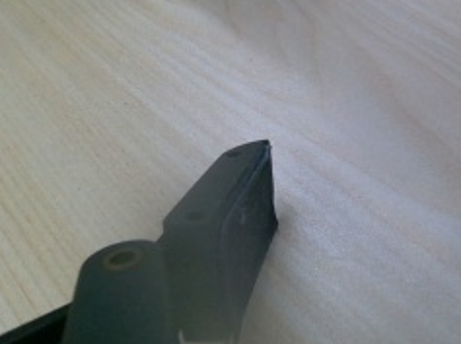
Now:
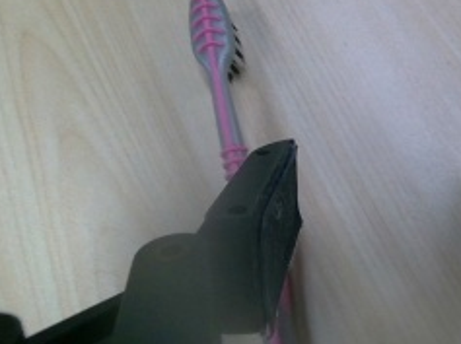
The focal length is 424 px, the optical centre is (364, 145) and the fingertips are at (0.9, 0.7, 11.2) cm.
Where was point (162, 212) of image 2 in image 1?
out of view
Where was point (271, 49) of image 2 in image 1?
out of view
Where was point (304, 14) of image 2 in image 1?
out of view
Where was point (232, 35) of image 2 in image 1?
out of view
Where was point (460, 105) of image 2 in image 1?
[138, 142]
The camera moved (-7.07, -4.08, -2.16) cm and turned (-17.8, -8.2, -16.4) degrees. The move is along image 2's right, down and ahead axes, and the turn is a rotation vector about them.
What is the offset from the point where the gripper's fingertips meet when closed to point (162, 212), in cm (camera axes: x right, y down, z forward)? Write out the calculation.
Match in image 1: out of view, so can't triangulate
Depth by eye ≈ 13.7 cm
Right of the camera = (x − centre x) × depth ÷ focal length = (162 − 364) × 13.7 ÷ 424 = -6.5 cm
Down from the camera = (y − centre y) × depth ÷ focal length = (212 − 145) × 13.7 ÷ 424 = 2.2 cm
Offset = (right, down, depth) − fingertips = (-6.5, 2.2, 13.7) − (0.9, 0.7, 11.2) = (-7.4, 1.5, 2.5) cm
Between the fingers? no
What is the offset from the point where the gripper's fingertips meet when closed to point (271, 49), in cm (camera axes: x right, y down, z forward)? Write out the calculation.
Match in image 1: out of view, so can't triangulate
Depth by eye ≈ 14.8 cm
Right of the camera = (x − centre x) × depth ÷ focal length = (271 − 364) × 14.8 ÷ 424 = -3.2 cm
Down from the camera = (y − centre y) × depth ÷ focal length = (49 − 145) × 14.8 ÷ 424 = -3.4 cm
Offset = (right, down, depth) − fingertips = (-3.2, -3.4, 14.8) − (0.9, 0.7, 11.2) = (-4.1, -4.1, 3.6) cm
Between the fingers? no
